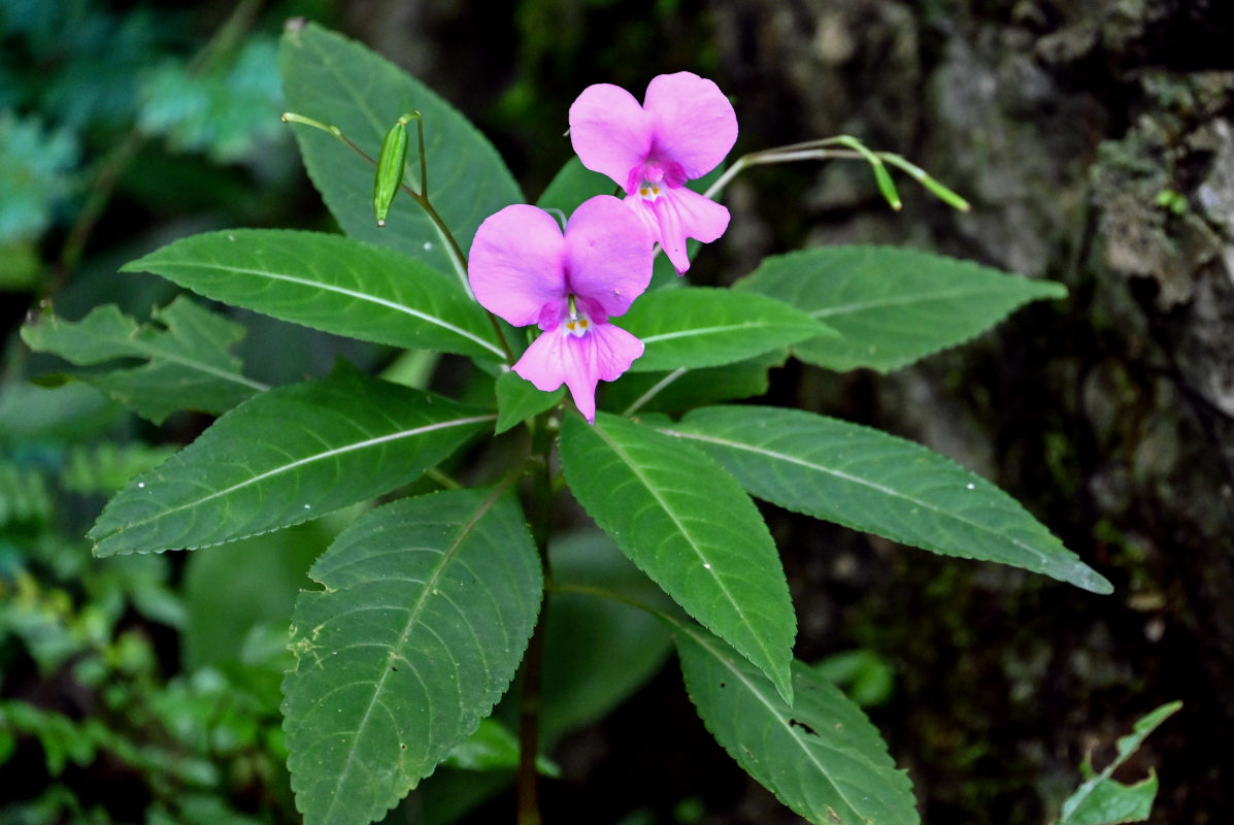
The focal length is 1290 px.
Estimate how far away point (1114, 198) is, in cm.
25.0
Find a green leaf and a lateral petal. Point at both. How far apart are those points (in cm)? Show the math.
Green leaf: pixel (880, 488), depth ≈ 20.3 cm
Lateral petal: pixel (607, 256), depth ≈ 17.8 cm
Difference across the image ≈ 5.4 cm
Depth difference = 20.3 - 17.8 = 2.5 cm
Total distance = √(difference across the image² + depth difference²) = √(5.4² + 2.5²) = 6.0 cm
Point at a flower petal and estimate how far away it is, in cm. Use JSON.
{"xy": [578, 362], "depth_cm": 18.2}
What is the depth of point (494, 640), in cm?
18.4
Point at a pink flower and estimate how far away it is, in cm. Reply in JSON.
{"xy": [567, 289], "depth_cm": 18.3}
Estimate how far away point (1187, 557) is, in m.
0.242
